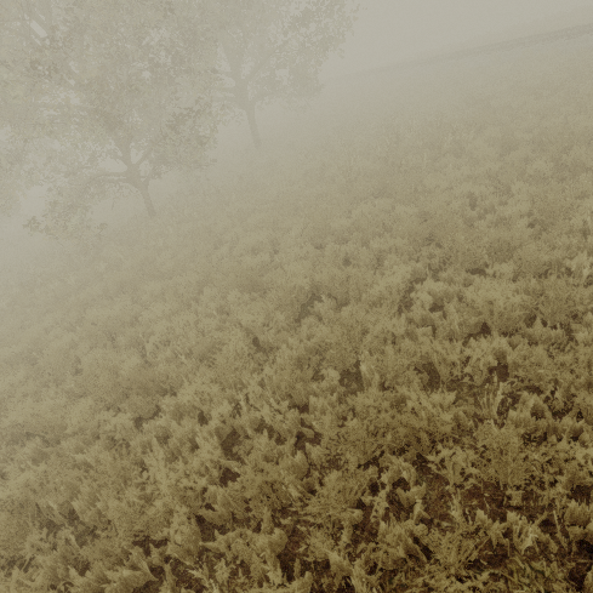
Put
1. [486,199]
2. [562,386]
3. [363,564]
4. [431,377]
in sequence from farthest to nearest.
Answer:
[486,199], [431,377], [562,386], [363,564]

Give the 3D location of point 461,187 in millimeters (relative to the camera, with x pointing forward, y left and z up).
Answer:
(8535, -3614, 2383)

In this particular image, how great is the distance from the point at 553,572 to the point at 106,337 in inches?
314

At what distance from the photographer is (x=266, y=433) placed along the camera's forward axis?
4620 mm

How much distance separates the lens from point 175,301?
8.33 metres

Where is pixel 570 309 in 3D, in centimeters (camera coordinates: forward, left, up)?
(484, -343, -17)

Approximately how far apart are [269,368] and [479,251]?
12.7ft

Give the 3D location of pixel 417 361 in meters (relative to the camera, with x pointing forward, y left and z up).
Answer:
(5.13, -1.61, -0.87)

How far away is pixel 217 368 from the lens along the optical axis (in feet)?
19.9

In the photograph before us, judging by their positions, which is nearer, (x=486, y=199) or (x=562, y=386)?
(x=562, y=386)

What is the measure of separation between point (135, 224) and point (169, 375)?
9.82m

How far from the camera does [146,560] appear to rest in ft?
13.0

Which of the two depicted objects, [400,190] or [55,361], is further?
[400,190]

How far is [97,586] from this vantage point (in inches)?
152

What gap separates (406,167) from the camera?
1077 centimetres

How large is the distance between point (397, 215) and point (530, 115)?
6.18 meters

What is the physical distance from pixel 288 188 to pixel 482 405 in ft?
31.9

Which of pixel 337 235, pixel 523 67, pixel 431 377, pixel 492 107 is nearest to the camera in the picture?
pixel 431 377

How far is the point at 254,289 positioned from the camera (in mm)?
8244

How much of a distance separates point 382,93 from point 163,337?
73.2 feet

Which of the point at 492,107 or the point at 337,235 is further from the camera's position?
the point at 492,107

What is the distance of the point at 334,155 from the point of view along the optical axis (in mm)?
14151

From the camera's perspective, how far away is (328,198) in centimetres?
1138
